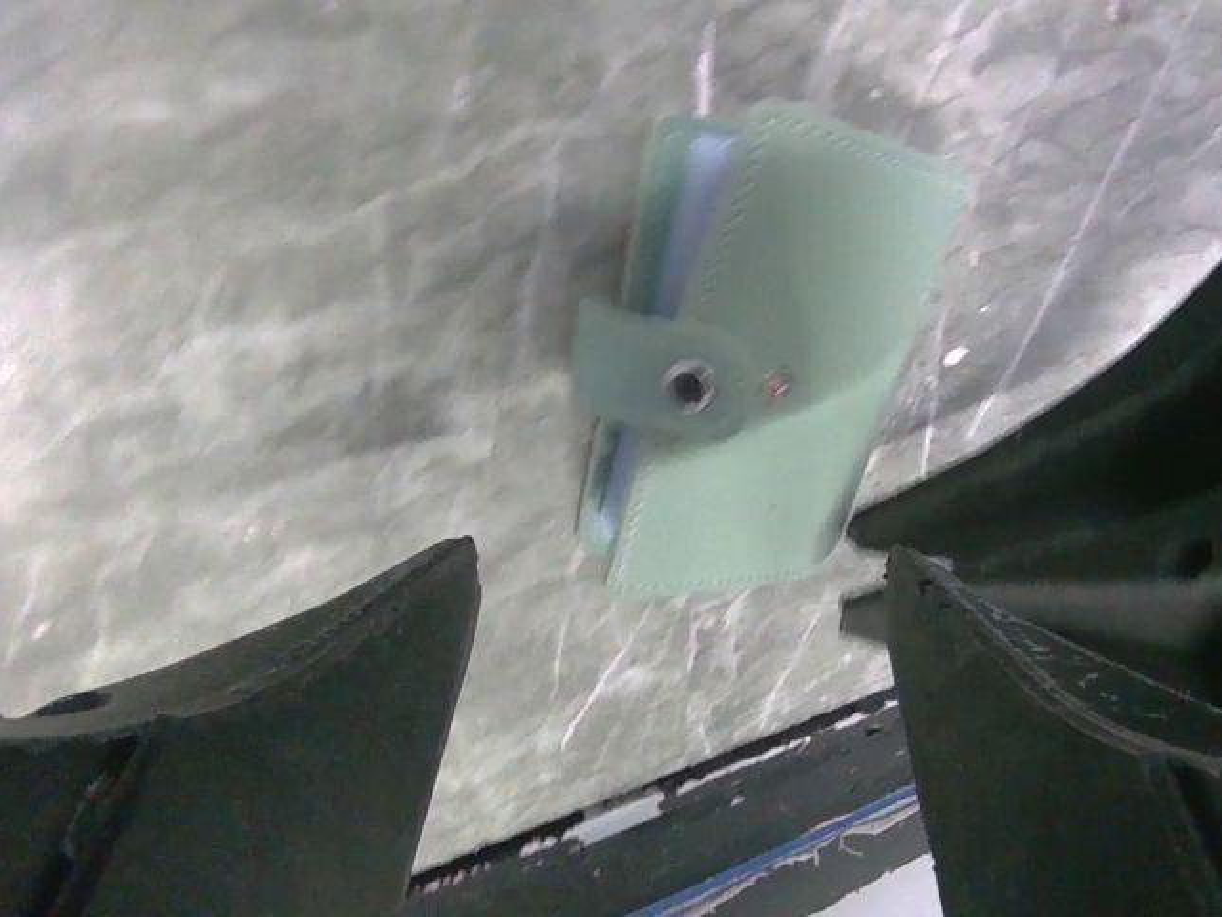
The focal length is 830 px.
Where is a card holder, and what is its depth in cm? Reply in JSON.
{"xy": [766, 344], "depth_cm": 16.5}
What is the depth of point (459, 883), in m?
0.25
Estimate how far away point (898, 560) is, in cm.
14.4
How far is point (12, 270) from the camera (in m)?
0.13
